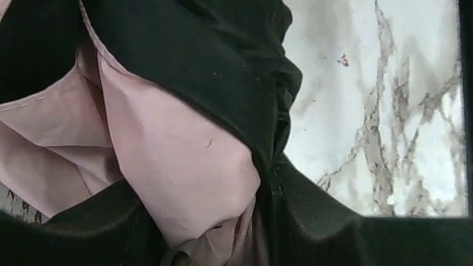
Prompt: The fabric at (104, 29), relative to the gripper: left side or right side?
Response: left

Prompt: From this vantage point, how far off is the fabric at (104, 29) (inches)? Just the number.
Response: 3.5

